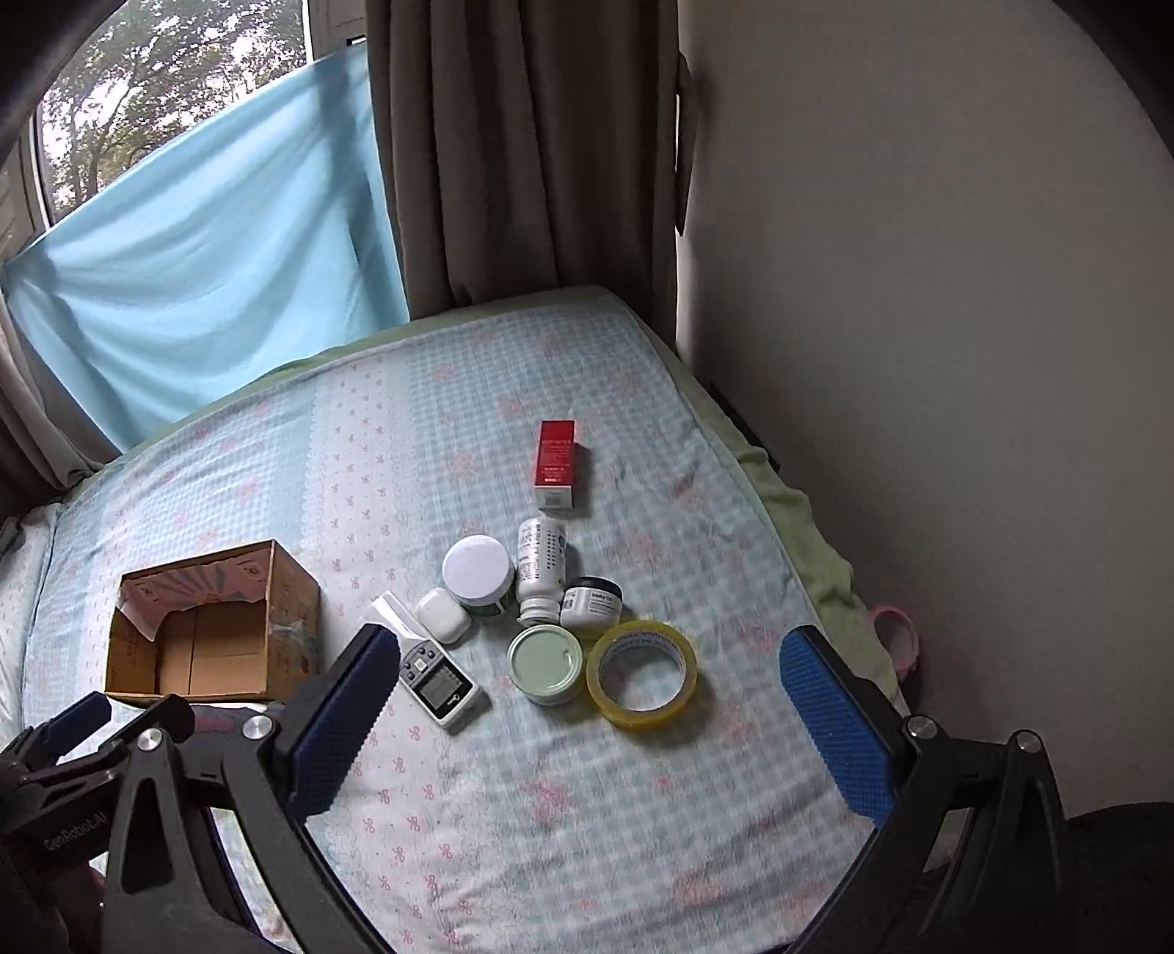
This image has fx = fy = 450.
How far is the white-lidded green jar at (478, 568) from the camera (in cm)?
45.0
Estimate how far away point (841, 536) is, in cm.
63.6
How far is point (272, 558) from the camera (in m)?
0.378
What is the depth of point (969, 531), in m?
0.387
